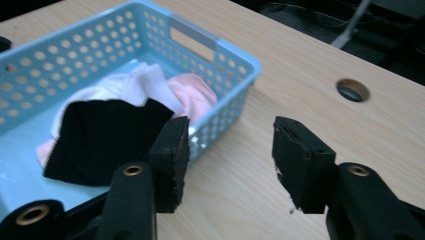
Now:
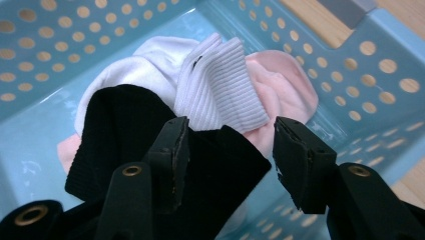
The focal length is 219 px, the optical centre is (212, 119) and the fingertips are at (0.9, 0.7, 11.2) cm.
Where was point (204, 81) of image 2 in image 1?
[138, 87]
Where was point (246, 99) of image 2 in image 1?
[167, 97]
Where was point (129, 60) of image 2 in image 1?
[92, 88]
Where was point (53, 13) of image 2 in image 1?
[41, 61]
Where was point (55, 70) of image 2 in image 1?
[37, 100]
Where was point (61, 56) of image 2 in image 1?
[42, 90]
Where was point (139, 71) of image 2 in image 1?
[99, 94]
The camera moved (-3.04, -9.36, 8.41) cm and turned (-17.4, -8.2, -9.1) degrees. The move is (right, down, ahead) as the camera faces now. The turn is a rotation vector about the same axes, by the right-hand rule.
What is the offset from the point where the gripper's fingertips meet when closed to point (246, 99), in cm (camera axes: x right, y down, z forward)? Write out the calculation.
Same point in image 1: (167, 97)
Lens distortion: small
Corrected for the turn = (167, 97) rotated by (17.4, 8.2, 9.1) degrees = (206, 22)
Disparity in y = 22 − 99 = -77 px
Pixels from centre = 22 − 119 = -97 px
Depth = (focal length × move down − pixels from centre × move ahead) / disparity = (219 × (-9.36) − (-97) × 8.41) / (-77) = (-2049.84 − (-815.77)) / (-77) = -1234.07 / (-77) = 16.0 cm
Right of the camera = (x − centre x) × depth / focal length = (246 − 212) × 16.0 / 219 = 2.5 cm
Down from the camera = (y − centre y) × depth / focal length = (99 − 119) × 16.0 / 219 = -1.5 cm
Offset = (right, down, depth) − fingertips = (2.5, -1.5, 16.0) − (0.9, 0.7, 11.2) = (1.6, -2.2, 4.8) cm
Would closing now pinch that exact spot? no
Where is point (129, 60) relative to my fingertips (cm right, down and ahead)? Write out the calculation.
Same point in image 1: (92, 88)
Lens distortion: small
Corrected for the turn = (92, 88) rotated by (17.4, 8.2, 9.1) degrees = (132, 2)
Disparity in y = 2 − 60 = -58 px
Pixels from centre = 2 − 119 = -117 px
Depth = (focal length × move down − pixels from centre × move ahead) / disparity = (219 × (-9.36) − (-117) × 8.41) / (-58) = (-2049.84 − (-983.97)) / (-58) = -1065.87 / (-58) = 18.4 cm
Right of the camera = (x − centre x) × depth / focal length = (129 − 212) × 18.4 / 219 = -7.0 cm
Down from the camera = (y − centre y) × depth / focal length = (60 − 119) × 18.4 / 219 = -5.0 cm
Offset = (right, down, depth) − fingertips = (-7.0, -5.0, 18.4) − (0.9, 0.7, 11.2) = (-7.9, -5.7, 7.2) cm
Would closing now pinch that exact spot? no
